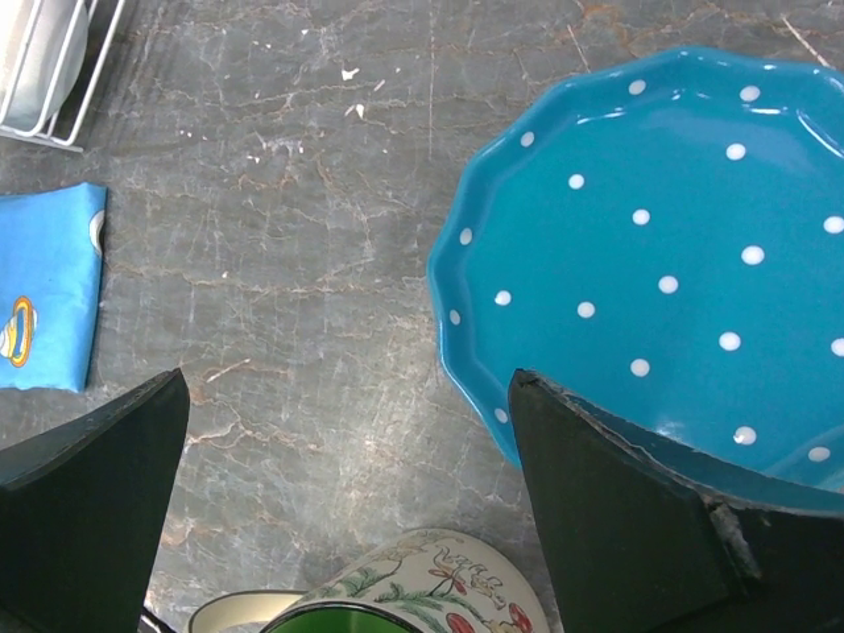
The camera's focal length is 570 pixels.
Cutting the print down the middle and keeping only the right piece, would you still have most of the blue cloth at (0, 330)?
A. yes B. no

B

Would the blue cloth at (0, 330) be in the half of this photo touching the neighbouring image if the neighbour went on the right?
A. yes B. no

B

